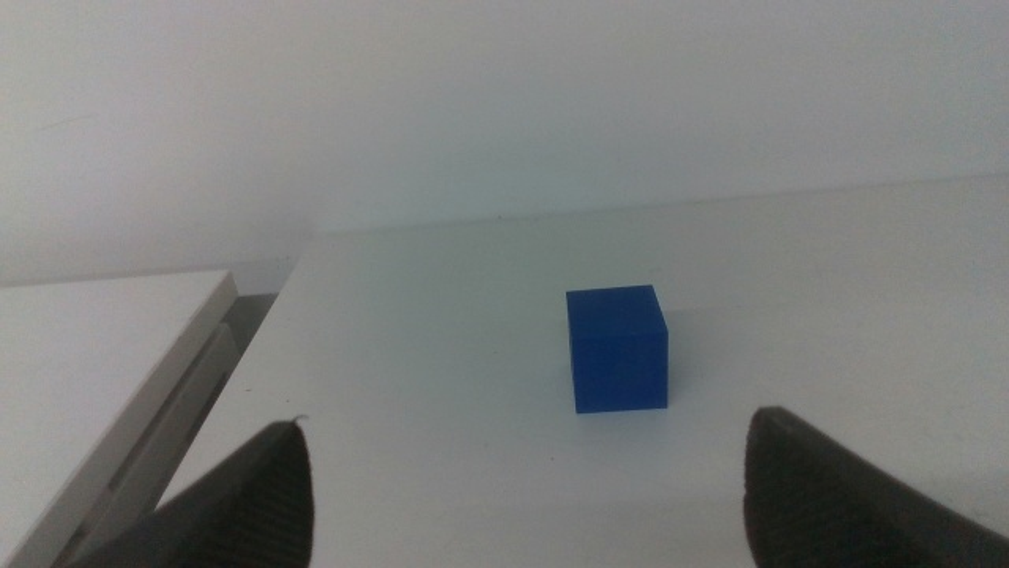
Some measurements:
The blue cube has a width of 2.0 inches.
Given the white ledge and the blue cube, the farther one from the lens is the white ledge.
